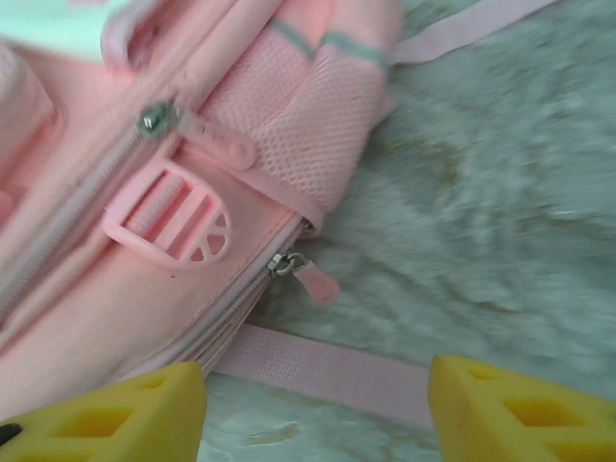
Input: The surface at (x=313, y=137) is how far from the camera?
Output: around 170 mm
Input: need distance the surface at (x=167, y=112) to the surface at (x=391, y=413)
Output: around 162 mm
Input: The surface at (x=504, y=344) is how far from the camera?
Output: around 191 mm
